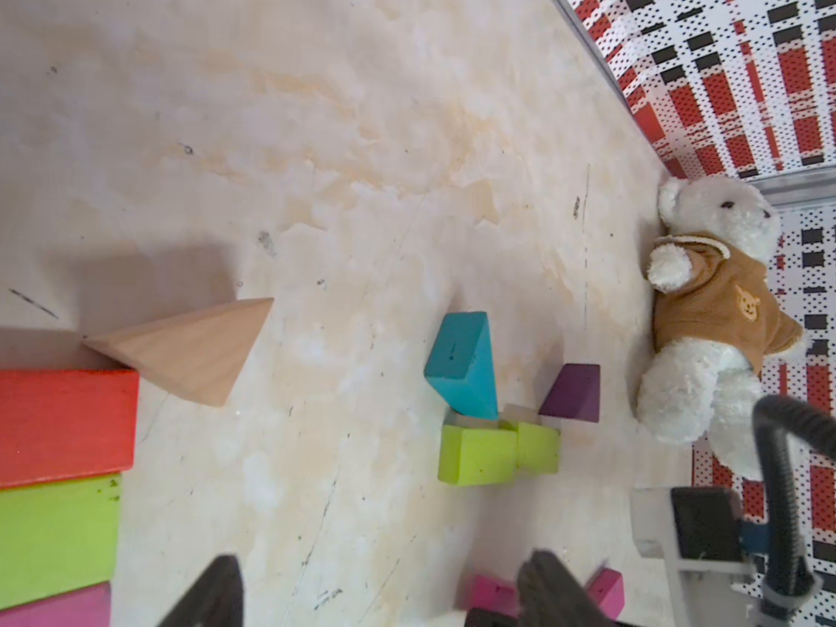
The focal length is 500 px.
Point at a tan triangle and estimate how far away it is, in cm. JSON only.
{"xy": [194, 345], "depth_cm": 15.7}
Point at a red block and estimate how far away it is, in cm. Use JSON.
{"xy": [1, 431], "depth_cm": 13.4}
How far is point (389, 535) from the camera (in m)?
0.256
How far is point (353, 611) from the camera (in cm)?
23.7
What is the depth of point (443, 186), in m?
0.302
